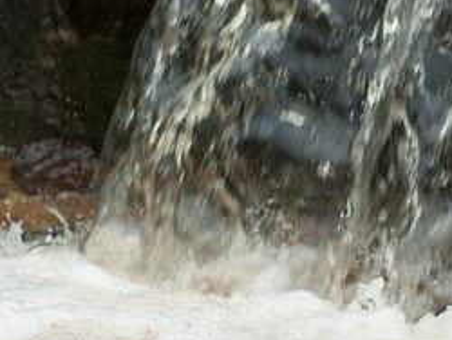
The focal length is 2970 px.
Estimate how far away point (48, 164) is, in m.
11.56
